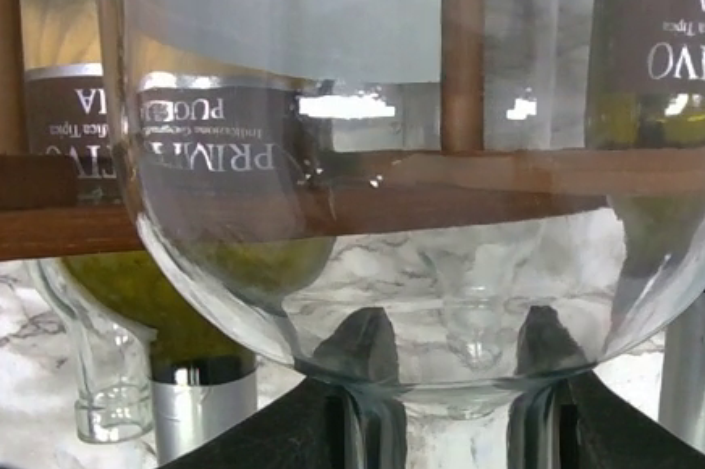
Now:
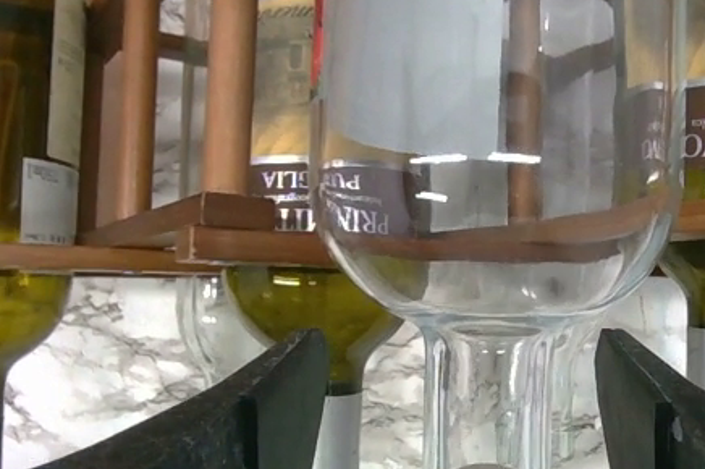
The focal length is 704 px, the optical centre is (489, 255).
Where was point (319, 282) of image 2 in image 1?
hidden
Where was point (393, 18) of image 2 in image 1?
out of view
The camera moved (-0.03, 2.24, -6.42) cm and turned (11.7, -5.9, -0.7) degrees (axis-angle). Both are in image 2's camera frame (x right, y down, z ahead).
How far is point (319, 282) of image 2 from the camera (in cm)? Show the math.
Match in image 1: hidden, so can't triangulate
Depth ≈ 24.2 cm
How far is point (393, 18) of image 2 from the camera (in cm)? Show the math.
Match in image 1: out of view, so can't triangulate
Depth ≈ 14.9 cm
